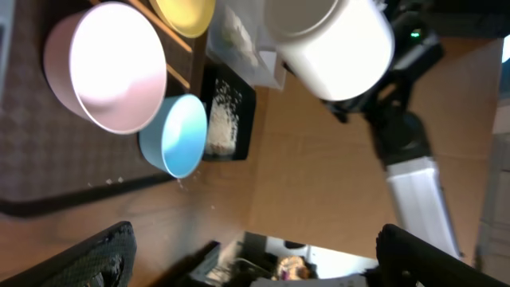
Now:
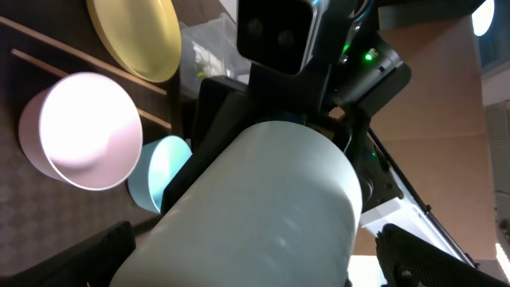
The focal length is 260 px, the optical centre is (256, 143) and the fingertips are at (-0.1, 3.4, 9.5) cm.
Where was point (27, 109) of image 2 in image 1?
[57, 30]
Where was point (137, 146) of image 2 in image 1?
[158, 97]
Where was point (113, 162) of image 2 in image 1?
[132, 108]
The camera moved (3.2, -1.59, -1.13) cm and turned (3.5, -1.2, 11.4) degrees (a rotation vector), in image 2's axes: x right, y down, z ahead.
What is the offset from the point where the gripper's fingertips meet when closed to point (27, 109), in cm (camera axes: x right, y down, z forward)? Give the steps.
In image 1: (57, 30)
Lens distortion: small
Corrected for the turn = (57, 30) rotated by (-3.5, 1.2, -11.4) degrees = (53, 89)
Parallax in x = 53 - 27 = 26 px
Pixels from centre = 53 - 256 = -203 px
Depth = (focal length × move right - pixels from centre × move ahead) / parallax = (260 × 3.2 - (-203) × (-1.13)) / 26 = (832 - 229.39) / 26 = 602.61 / 26 = 23.2 cm
Right of the camera ≈ -20.8 cm
Down from the camera ≈ -3.1 cm
From the fingertips = (right, down, depth) - fingertips = (-20.8, -3.1, 23.2) - (-0.1, 3.4, 9.5) = (-20.7, -6.5, 13.7) cm
Between the fingers? no
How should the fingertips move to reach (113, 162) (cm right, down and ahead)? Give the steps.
In image 1: (132, 108)
Lens distortion: small
Corrected for the turn = (132, 108) rotated by (-3.5, 1.2, -11.4) degrees = (136, 148)
Parallax in x = 136 - 113 = 23 px
Pixels from centre = 136 - 256 = -120 px
Depth = (focal length × move right - pixels from centre × move ahead) / parallax = (260 × 3.2 - (-120) × (-1.13)) / 23 = (832 - 135.6) / 23 = 696.4 / 23 = 30.3 cm
Right of the camera ≈ -16.9 cm
Down from the camera ≈ 2.2 cm
From the fingertips = (right, down, depth) - fingertips = (-16.9, 2.2, 30.3) - (-0.1, 3.4, 9.5) = (-16.8, -1.2, 20.8) cm
Between the fingers? no
